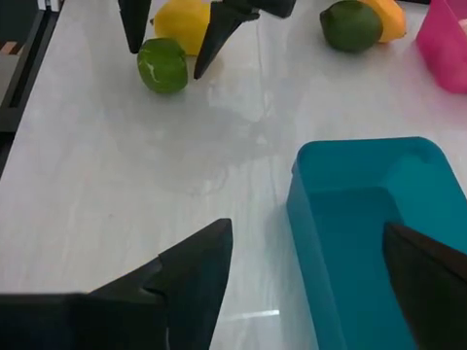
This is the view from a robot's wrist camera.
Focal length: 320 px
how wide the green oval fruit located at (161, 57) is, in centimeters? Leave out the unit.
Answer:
4.2
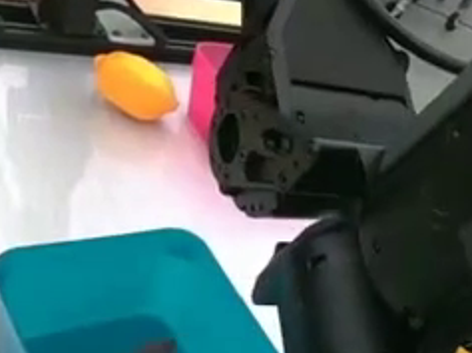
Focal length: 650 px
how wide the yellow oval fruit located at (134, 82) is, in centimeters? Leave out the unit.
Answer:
4.8
